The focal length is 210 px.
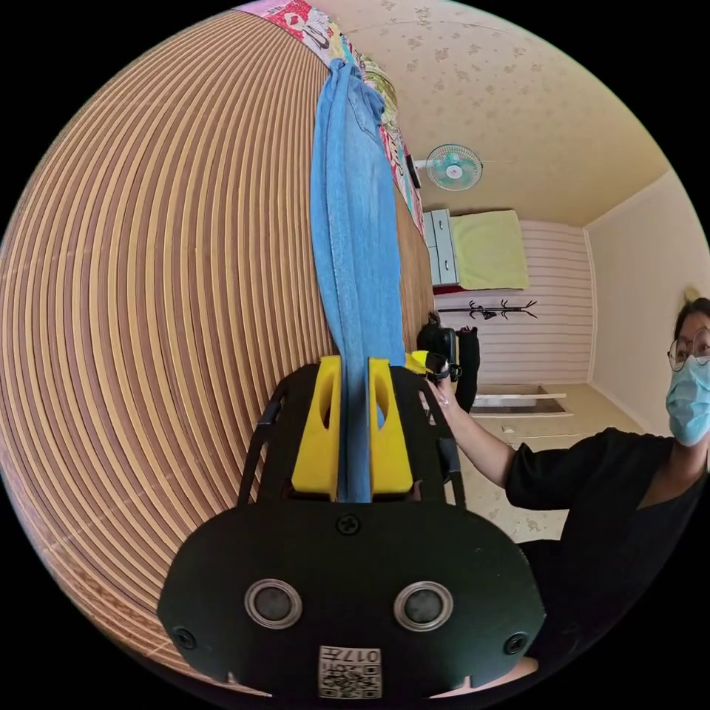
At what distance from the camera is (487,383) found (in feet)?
9.22

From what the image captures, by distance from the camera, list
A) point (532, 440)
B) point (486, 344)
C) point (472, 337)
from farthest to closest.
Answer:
point (486, 344), point (532, 440), point (472, 337)

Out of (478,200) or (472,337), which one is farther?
(478,200)

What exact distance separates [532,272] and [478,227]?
1083 mm

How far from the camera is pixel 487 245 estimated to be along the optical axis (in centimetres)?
203.8

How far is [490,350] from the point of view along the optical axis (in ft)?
8.68

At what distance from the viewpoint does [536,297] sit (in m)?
2.22

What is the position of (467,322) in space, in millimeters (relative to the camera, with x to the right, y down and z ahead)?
(1510, -561, 2610)

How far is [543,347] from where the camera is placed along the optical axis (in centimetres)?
236.5

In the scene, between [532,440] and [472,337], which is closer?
[472,337]

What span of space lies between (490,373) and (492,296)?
3.662 ft

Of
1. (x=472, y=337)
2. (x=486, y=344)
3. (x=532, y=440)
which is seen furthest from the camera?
(x=486, y=344)

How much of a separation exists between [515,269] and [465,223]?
84.3 centimetres

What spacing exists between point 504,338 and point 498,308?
459 mm

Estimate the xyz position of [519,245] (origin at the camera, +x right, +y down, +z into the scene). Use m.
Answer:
(2.024, -1.465, 1.889)

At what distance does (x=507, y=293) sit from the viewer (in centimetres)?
232.3

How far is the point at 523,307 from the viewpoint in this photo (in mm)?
2271

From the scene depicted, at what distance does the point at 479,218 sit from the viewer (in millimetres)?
1955

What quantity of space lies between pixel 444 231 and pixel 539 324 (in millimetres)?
1902

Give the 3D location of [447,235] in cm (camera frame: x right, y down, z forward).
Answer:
(104.2, -149.1, 204.6)

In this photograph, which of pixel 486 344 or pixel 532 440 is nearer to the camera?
pixel 532 440

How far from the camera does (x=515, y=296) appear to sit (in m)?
2.29

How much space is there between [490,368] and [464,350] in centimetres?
253.8
